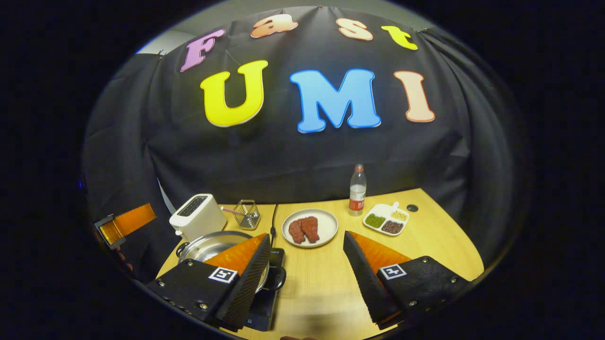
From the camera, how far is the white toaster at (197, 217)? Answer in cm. Measured from the camera, the white toaster at (197, 217) is 38.3 centimetres away.
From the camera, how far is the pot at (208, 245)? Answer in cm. Measured from the camera, the pot at (208, 245) is 33.2 centimetres away.
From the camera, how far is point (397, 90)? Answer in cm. Measured from the camera, point (397, 90) is 46.6 centimetres away.
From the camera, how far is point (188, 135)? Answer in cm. Measured from the camera, point (188, 135) is 52.3 centimetres away.
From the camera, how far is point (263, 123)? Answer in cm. Measured from the camera, point (263, 123) is 56.2 centimetres away.
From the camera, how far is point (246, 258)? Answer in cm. Measured from the camera, point (246, 258) is 9.1 centimetres away.
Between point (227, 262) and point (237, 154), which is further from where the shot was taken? From the camera's viewpoint, the farther of point (237, 154) and point (227, 262) is point (237, 154).
